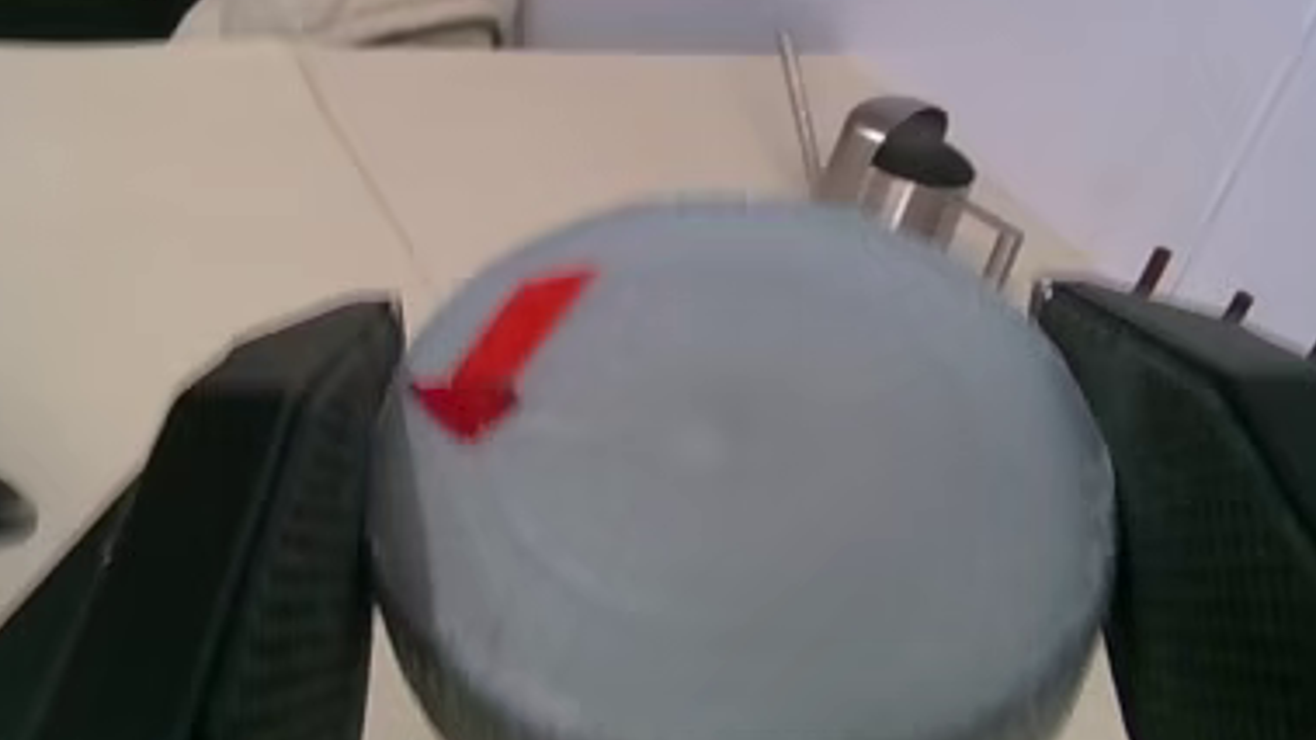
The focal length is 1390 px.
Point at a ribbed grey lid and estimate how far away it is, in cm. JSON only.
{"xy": [755, 595], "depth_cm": 7.9}
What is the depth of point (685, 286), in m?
0.099
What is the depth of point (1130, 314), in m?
0.093
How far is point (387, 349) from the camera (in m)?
0.100
